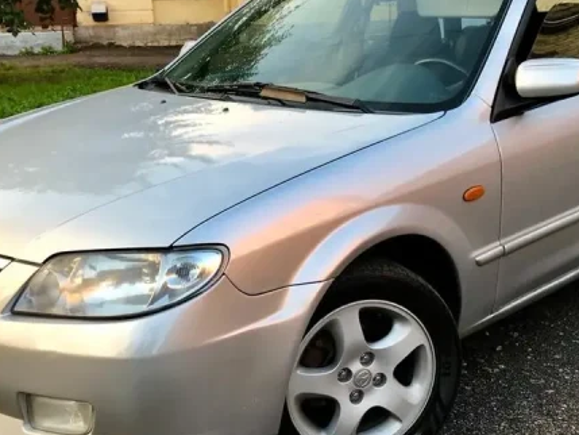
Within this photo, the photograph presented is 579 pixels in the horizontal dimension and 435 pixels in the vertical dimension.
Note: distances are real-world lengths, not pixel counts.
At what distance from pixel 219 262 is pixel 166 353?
10.0 inches

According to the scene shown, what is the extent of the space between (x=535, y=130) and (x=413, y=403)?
106 centimetres

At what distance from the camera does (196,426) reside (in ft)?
7.62

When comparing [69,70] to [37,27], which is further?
[37,27]

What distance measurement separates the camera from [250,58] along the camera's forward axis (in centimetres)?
366

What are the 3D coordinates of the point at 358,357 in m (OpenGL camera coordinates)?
(0.20, -0.41, -2.67)

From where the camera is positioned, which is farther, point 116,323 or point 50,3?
point 50,3

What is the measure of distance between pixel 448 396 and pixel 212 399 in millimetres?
919

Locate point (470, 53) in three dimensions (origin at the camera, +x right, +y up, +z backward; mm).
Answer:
(641, 581, -3182)

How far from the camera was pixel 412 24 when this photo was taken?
136 inches

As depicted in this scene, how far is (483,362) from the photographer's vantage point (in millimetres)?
3518

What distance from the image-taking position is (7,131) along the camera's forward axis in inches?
130

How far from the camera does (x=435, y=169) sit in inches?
110

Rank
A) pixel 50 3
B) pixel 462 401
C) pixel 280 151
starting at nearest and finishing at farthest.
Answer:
pixel 280 151 < pixel 462 401 < pixel 50 3

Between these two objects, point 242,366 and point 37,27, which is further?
point 37,27

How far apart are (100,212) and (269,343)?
1.82 ft

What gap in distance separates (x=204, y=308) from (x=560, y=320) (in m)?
2.13

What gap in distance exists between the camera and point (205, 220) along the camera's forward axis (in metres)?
2.34

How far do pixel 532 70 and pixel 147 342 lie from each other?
162 centimetres

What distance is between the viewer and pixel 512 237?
311 cm

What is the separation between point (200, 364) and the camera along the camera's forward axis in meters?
2.27

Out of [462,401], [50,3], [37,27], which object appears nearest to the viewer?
[462,401]

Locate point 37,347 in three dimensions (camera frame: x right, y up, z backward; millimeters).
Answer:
(-618, -319, -2281)
